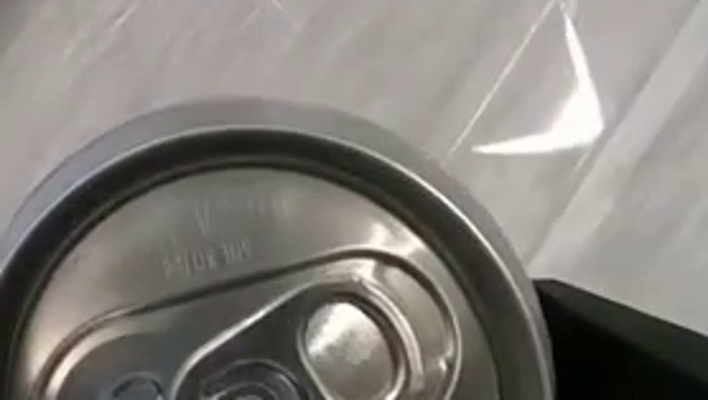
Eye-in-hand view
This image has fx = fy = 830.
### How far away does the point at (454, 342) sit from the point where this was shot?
8.8cm.

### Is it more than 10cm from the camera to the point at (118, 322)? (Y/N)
N.

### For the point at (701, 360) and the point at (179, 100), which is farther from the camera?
The point at (179, 100).

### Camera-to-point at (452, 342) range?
8.8cm.

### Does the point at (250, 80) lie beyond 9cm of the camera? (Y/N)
Y.

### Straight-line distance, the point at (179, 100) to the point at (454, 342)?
12.4cm.

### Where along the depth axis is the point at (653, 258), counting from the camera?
20.1cm.

